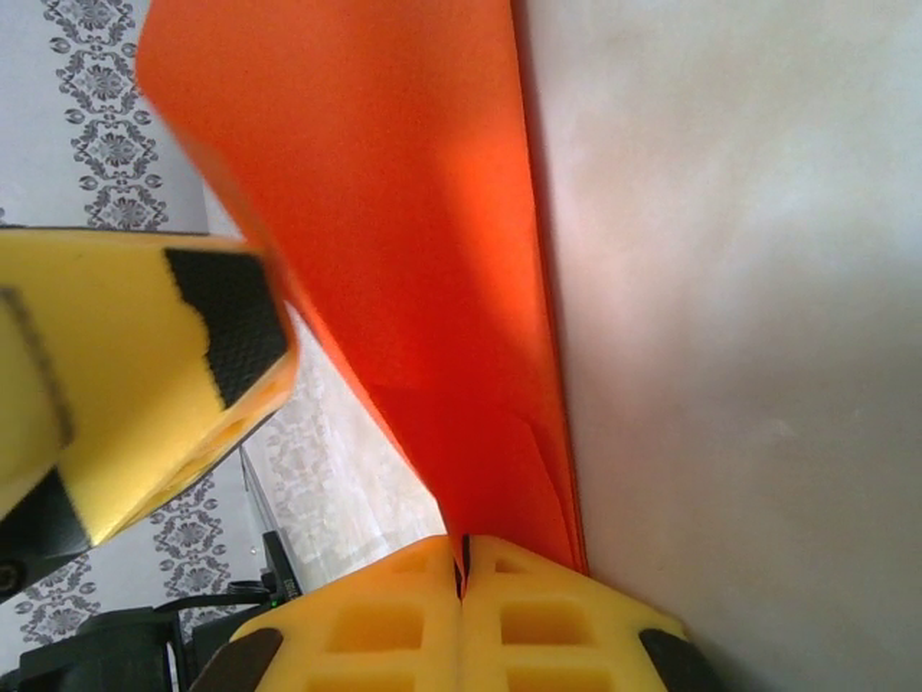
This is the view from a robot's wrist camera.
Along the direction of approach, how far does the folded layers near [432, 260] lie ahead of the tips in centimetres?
0.8
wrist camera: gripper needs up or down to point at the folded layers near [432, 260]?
up
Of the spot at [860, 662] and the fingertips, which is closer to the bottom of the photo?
the spot at [860, 662]
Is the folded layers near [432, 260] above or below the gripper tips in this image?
above
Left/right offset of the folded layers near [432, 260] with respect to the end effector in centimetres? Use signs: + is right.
-0.5
